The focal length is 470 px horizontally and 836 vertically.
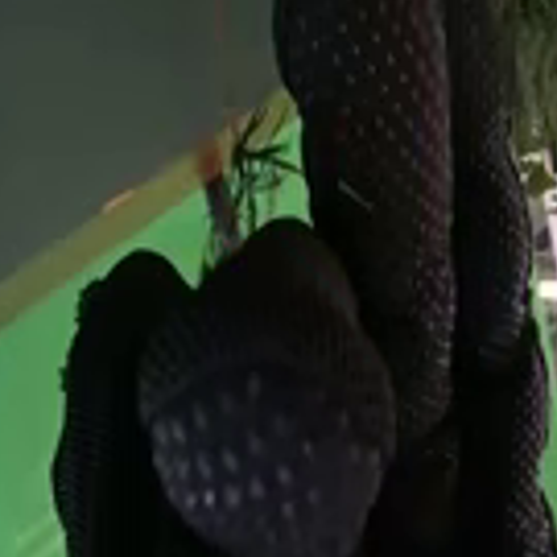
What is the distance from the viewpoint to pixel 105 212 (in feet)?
0.998

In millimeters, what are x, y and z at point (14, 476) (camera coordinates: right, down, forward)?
(-645, 278, 1256)

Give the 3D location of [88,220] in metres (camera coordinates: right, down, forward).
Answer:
(-0.111, -0.019, 0.299)

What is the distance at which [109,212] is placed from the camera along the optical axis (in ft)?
1.012

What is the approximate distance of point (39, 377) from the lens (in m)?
1.254

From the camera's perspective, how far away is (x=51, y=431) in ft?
4.137

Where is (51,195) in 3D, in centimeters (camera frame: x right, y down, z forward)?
(-10.2, -2.1, 23.2)

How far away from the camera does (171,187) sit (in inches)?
14.15

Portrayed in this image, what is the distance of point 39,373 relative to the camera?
1.253 metres

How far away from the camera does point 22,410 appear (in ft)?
4.112

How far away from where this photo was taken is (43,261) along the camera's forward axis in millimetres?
315

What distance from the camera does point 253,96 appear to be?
284mm
